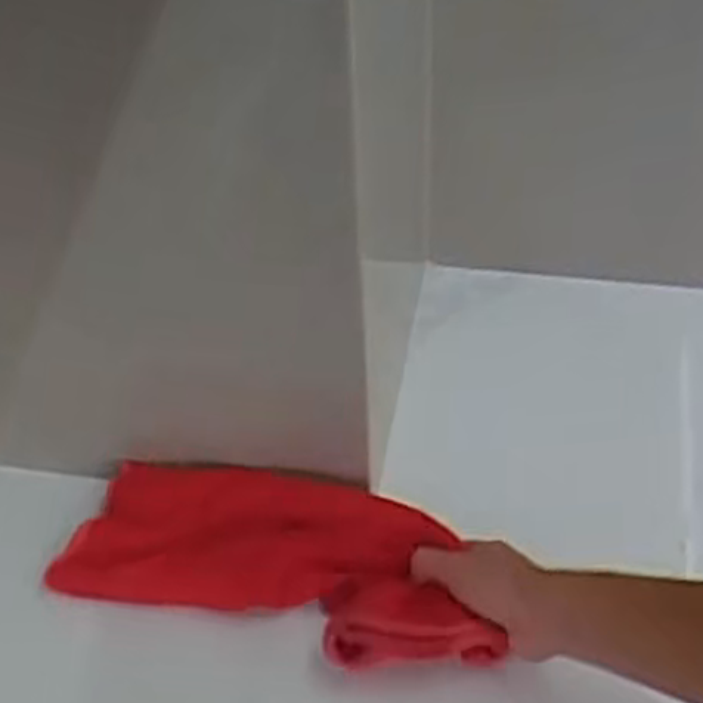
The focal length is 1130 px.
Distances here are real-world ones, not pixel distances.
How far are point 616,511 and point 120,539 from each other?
0.423 meters

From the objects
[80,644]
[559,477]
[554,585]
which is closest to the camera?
[554,585]

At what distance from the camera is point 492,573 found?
0.730 metres

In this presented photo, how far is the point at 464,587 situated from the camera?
2.394 ft

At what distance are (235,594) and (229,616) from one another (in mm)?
17

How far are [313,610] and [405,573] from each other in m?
0.069

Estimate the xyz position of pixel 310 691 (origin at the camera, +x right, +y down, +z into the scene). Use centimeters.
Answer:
(-2.7, 22.6, 74.0)

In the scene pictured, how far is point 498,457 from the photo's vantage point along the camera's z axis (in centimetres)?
95.0

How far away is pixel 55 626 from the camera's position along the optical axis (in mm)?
778

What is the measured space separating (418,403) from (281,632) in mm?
247

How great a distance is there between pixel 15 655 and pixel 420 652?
0.273 meters

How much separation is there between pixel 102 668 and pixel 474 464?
35.7 cm

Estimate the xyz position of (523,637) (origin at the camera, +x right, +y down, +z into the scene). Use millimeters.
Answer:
(107, 178, 701)

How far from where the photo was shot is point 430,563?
2.455 ft

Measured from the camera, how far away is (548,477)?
95.5cm

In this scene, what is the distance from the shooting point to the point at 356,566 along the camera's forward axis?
780 mm

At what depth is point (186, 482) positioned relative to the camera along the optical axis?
819 mm

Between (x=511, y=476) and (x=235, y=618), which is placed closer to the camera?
(x=235, y=618)

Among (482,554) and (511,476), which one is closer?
(482,554)

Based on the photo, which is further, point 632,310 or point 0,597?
point 632,310

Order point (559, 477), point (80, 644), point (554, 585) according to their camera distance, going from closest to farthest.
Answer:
point (554, 585), point (80, 644), point (559, 477)

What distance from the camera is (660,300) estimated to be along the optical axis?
39.91 inches

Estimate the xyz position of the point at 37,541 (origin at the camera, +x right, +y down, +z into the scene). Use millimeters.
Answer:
(-235, 142, 834)
